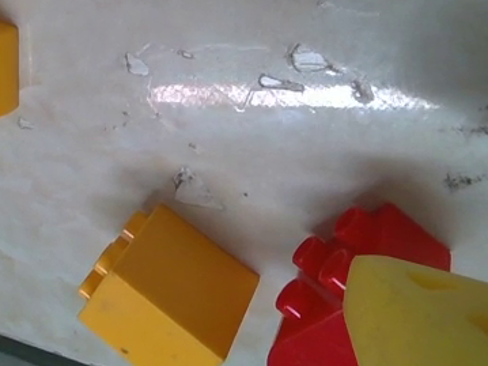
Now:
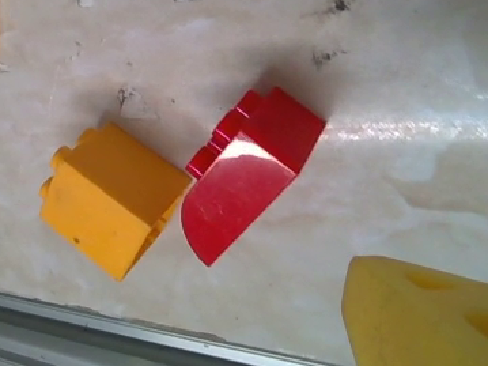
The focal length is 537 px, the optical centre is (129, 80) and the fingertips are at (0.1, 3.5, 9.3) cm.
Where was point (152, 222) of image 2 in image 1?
[224, 352]
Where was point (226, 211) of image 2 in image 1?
out of view
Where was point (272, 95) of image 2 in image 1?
[382, 211]
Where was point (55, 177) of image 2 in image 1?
[101, 285]
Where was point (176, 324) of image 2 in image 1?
out of view
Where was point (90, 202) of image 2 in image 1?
[146, 321]
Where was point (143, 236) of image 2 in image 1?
out of view
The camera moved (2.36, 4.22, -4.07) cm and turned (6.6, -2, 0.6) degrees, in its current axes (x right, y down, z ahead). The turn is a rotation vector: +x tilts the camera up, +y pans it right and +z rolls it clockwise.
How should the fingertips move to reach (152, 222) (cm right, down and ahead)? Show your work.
In image 1: (224, 352)
Lens distortion: small
Without the rotation = (224, 352) rotated by (-6.6, 2, -0.6) degrees = (254, 436)
Parallax in y = 436 - 222 = 214 px
Pixels from centre = 436 - 80 = 356 px
Depth = (focal length * move down - pixels from centre * move ahead) / parallax = (537 * 4.22 - 356 * (-4.07)) / 214 = (2266.14 - (-1448.92)) / 214 = 3715.06 / 214 = 17.4 cm
Right of the camera = (x - centre x) * depth / focal length = (152 - 129) * 17.4 / 537 = 0.7 cm
Down from the camera = (y - centre y) * depth / focal length = (222 - 80) * 17.4 / 537 = 4.6 cm
From the fingertips = (right, down, depth) - fingertips = (0.7, 4.6, 17.4) - (0.1, 3.5, 9.3) = (0.6, 1.1, 8.1) cm
Between the fingers? no
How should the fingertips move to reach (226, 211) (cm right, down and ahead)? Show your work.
In image 1: out of view, so can't triangulate
Depth ≈ 15.2 cm
Right of the camera = (x - centre x) * depth / focal length = (226 - 129) * 15.2 / 537 = 2.7 cm
Down from the camera = (y - centre y) * depth / focal length = (211 - 80) * 15.2 / 537 = 3.7 cm
From the fingertips = (right, down, depth) - fingertips = (2.7, 3.7, 15.2) - (0.1, 3.5, 9.3) = (2.6, 0.2, 5.9) cm
Between the fingers? no
